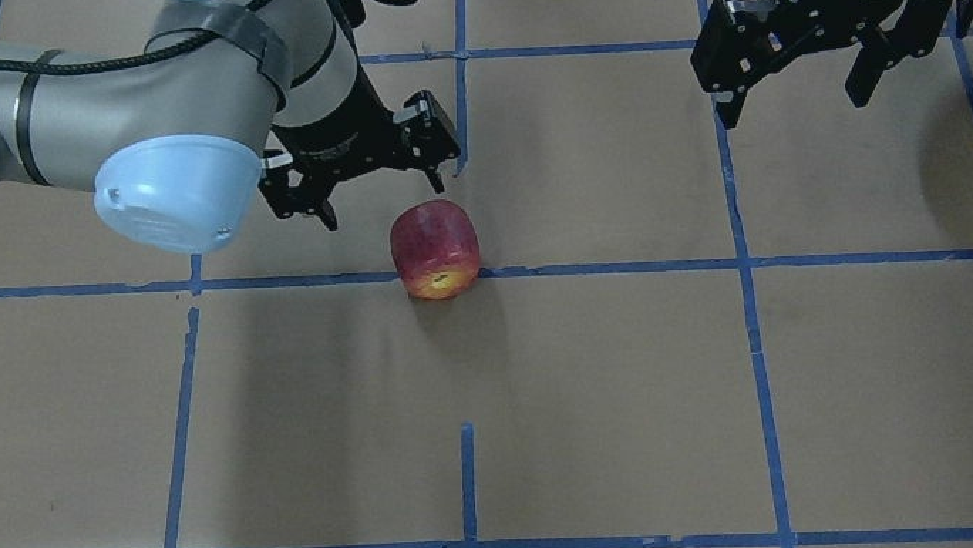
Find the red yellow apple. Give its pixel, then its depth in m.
(434, 244), 0.827 m
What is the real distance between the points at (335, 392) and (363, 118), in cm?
27.7
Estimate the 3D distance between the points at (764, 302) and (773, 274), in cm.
2.8
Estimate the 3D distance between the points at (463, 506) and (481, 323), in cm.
16.0
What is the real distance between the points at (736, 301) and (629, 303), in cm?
9.3
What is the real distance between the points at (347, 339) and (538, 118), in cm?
28.2
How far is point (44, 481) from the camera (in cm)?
82.9
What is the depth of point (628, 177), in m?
0.91
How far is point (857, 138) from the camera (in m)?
0.92
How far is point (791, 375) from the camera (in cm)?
83.1
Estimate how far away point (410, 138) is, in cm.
73.5
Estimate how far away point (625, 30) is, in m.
0.98
